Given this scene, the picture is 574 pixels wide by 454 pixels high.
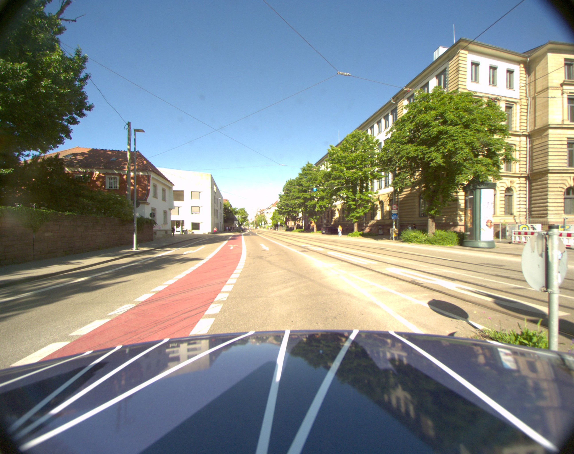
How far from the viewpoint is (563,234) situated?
41.3 ft

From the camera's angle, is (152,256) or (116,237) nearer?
(152,256)

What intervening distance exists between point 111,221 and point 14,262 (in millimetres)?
6963

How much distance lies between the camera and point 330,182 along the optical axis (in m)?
25.3

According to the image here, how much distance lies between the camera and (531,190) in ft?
71.0

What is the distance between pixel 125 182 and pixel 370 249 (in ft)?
85.3

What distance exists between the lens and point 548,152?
20.3 meters

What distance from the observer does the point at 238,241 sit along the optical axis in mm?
22951

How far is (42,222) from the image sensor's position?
9876mm

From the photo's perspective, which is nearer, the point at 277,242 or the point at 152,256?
the point at 152,256

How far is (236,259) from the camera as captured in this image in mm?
10789

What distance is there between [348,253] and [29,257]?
15895 millimetres

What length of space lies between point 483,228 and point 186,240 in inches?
1113

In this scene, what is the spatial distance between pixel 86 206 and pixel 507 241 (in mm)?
32307

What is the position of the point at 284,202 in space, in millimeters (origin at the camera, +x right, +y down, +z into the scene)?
(-912, -7329, 54908)

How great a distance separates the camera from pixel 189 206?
44.6 metres

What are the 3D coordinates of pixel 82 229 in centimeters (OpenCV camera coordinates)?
(-1280, 2, 1257)

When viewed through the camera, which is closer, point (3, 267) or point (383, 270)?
point (383, 270)

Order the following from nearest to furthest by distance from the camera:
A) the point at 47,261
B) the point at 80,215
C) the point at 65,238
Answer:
the point at 47,261 < the point at 65,238 < the point at 80,215

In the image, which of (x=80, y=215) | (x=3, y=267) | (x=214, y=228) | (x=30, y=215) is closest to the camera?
(x=3, y=267)

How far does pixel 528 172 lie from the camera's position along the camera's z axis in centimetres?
2187

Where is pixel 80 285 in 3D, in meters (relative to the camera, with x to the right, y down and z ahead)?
(-6.76, 1.83, 6.57)

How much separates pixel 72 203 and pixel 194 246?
27.1ft
